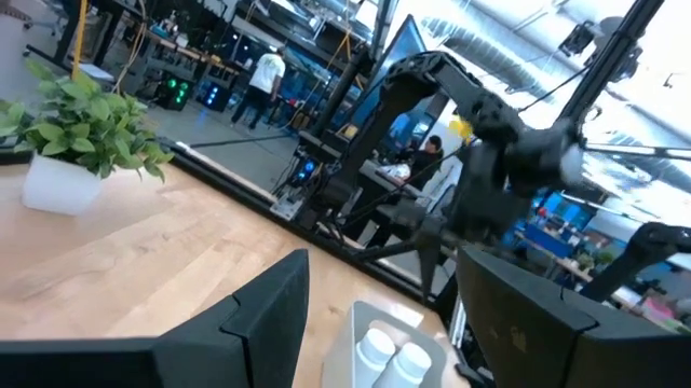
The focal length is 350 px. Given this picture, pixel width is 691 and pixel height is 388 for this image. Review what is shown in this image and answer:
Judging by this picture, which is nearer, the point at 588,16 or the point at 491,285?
the point at 491,285

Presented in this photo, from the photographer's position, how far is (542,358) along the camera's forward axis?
65 millimetres

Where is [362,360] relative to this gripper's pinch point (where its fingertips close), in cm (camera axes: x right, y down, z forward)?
(0.5, 15.6, 26.4)

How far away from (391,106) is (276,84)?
4.189 meters

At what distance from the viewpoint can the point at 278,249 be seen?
2.109 ft

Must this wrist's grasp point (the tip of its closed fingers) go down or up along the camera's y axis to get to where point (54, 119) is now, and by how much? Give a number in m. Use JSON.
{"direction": "up", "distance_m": 0.100}

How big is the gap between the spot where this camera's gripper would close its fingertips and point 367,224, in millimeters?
1192

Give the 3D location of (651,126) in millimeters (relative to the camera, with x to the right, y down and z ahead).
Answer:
(3346, -786, 3814)

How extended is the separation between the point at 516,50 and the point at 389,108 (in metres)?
4.087

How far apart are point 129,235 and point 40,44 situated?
4476 millimetres

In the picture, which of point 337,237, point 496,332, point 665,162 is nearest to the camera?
point 496,332

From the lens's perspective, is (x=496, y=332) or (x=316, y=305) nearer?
(x=496, y=332)

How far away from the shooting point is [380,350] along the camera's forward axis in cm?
37.0

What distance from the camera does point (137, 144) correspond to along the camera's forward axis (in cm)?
42.7

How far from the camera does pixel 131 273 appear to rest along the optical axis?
1.254 ft

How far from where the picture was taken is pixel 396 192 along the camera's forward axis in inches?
53.35

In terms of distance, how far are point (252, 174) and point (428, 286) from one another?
3.123 m

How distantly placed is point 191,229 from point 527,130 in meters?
0.486

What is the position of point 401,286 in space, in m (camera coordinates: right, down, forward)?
(0.119, 0.199, 0.787)

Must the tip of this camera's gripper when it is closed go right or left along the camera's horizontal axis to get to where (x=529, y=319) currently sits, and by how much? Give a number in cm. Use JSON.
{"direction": "right", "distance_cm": 2.6}

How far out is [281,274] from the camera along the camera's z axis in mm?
85

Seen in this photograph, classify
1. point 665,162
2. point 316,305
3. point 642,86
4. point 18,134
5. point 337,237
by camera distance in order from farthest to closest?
point 665,162 → point 642,86 → point 337,237 → point 316,305 → point 18,134

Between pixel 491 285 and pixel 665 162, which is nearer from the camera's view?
pixel 491 285

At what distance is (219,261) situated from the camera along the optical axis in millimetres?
502

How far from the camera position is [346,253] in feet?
2.530

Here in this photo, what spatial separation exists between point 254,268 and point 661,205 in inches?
205.27

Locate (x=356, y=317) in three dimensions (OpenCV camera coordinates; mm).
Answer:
(10, 147, 428)
